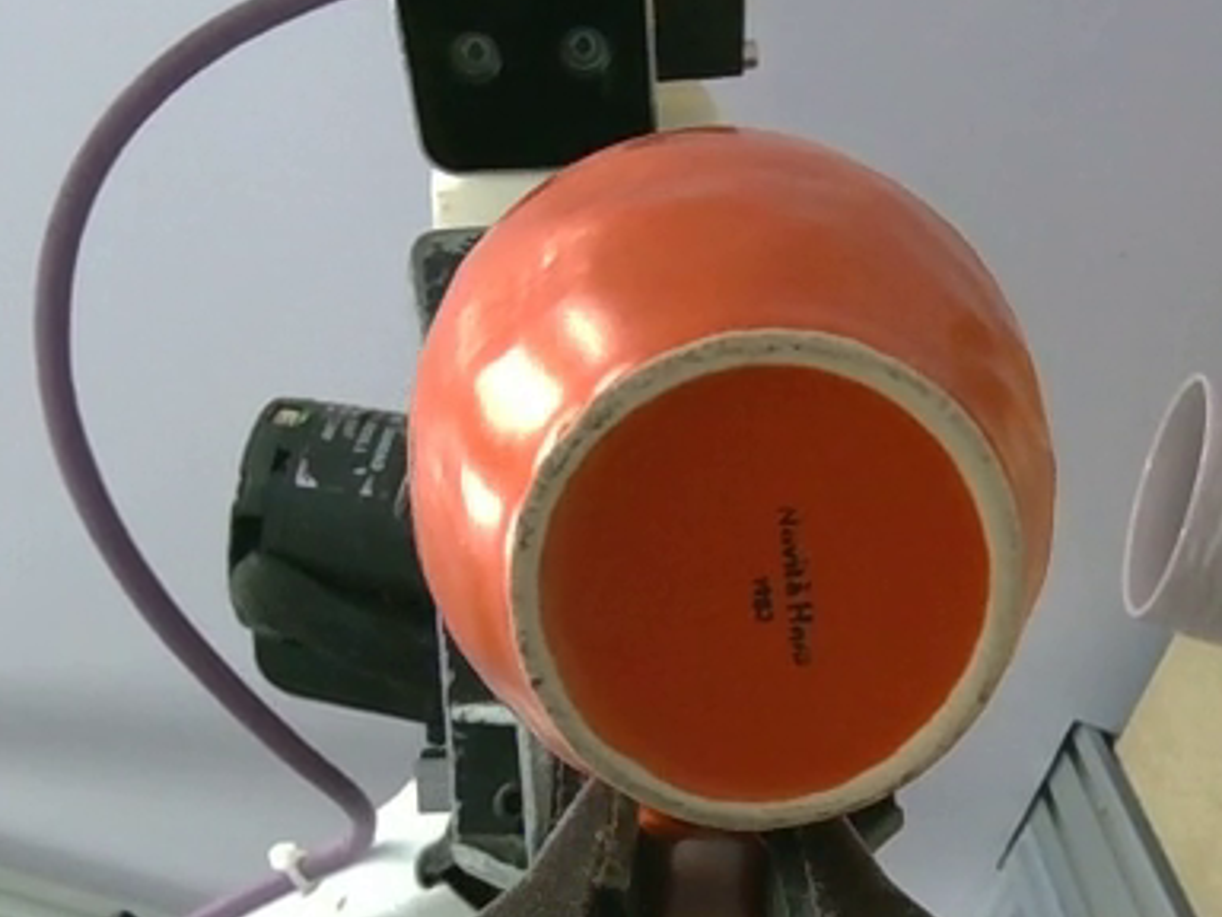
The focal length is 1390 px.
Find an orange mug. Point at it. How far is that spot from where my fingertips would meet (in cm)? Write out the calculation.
Where the fingertips would meet: pixel (707, 794), depth ≈ 15.0 cm
Orange mug: pixel (730, 440), depth ≈ 9.9 cm
Ahead = object depth - fingertip depth = 9.9 - 15.0 = -5.1 cm
Right of the fingertips ≈ 0.2 cm
Down from the fingertips ≈ -3.0 cm
Total distance = √(ahead² + right² + down²) = √((-5.1)² + 0.2² + (-3.0)²) = 5.9 cm
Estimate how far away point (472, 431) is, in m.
0.108
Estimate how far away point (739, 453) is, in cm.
9.9
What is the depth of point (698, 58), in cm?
24.3
